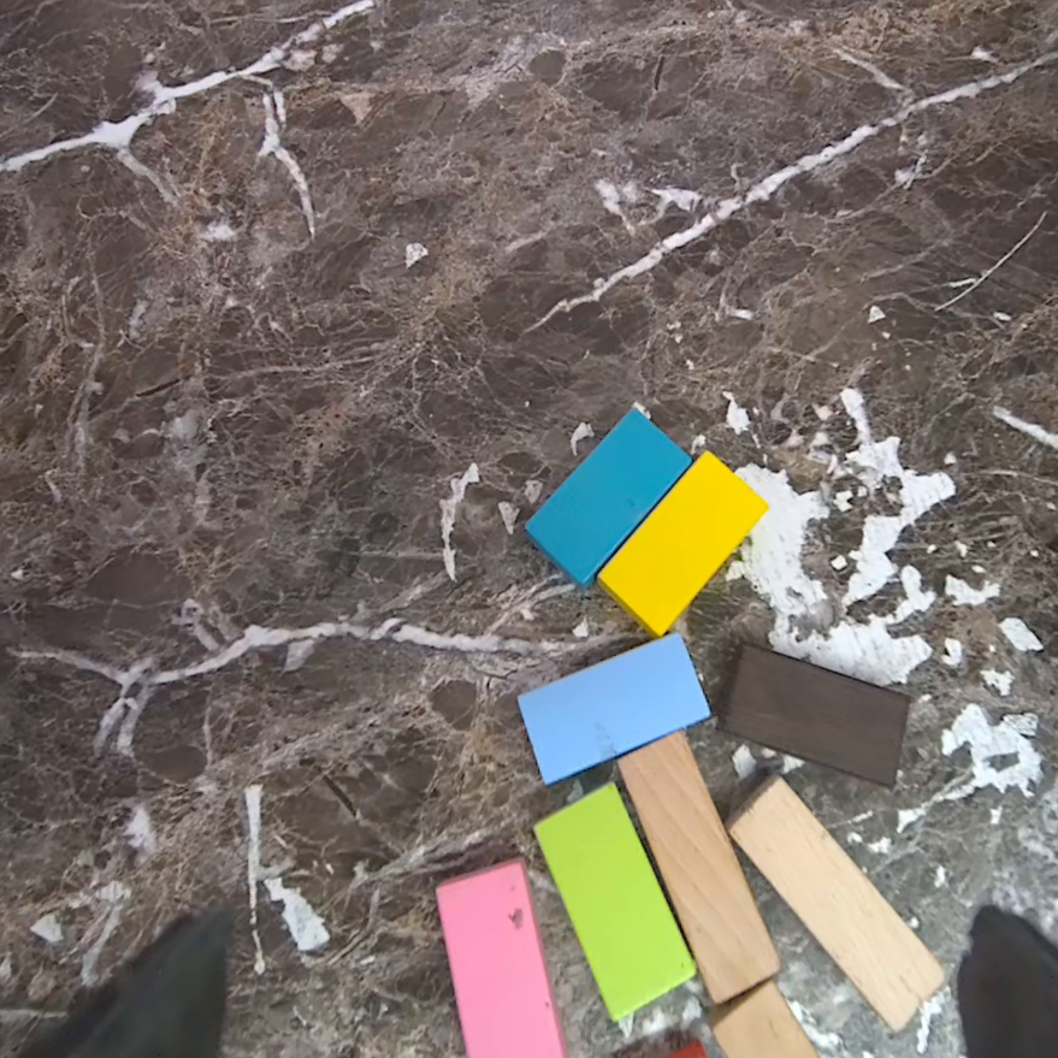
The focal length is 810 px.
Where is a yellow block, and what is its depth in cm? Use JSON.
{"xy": [686, 538], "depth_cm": 29.0}
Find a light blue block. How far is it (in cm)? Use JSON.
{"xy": [598, 714], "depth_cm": 27.3}
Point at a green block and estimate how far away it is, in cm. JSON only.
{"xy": [631, 939], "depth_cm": 25.5}
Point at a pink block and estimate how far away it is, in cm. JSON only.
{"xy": [510, 1024], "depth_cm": 24.9}
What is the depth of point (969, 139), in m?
0.350
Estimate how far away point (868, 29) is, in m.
0.365
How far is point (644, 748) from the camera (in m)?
0.271
